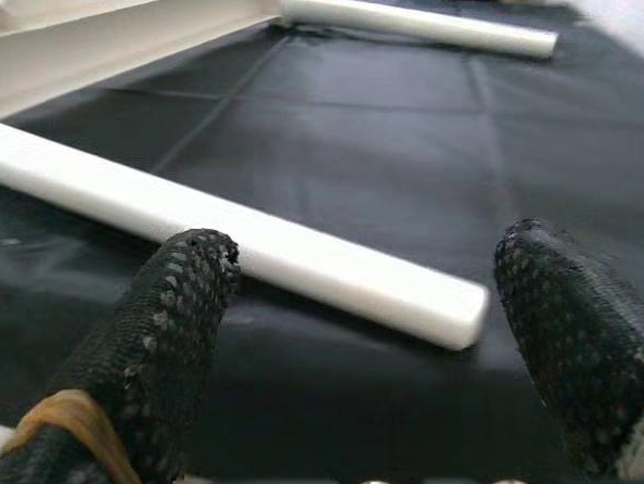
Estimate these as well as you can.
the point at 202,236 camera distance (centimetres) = 9.0
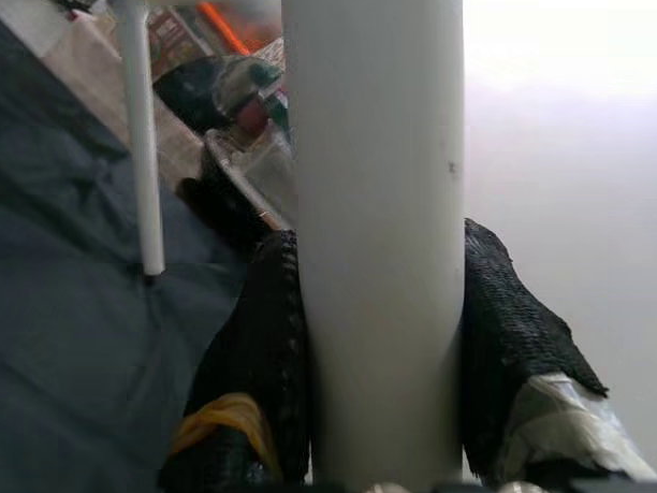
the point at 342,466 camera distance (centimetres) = 6.9
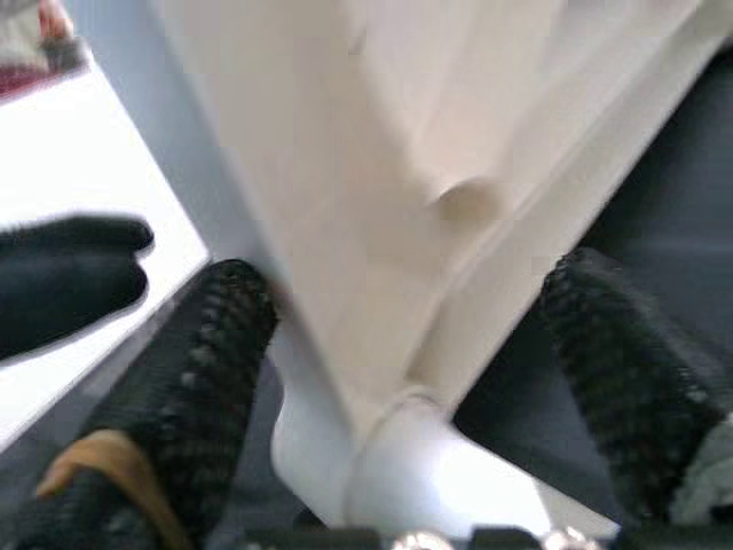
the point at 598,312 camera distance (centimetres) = 7.7
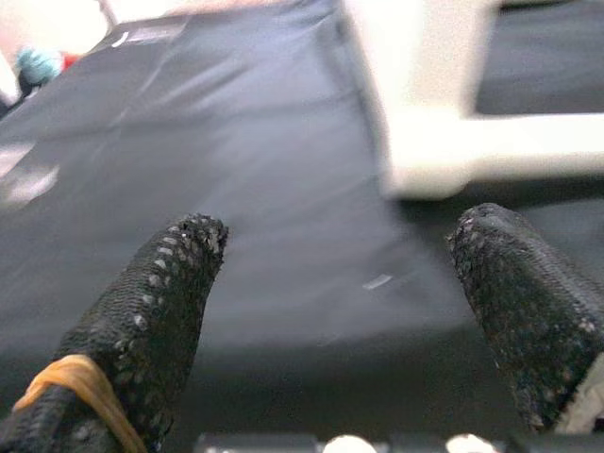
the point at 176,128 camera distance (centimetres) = 34.7
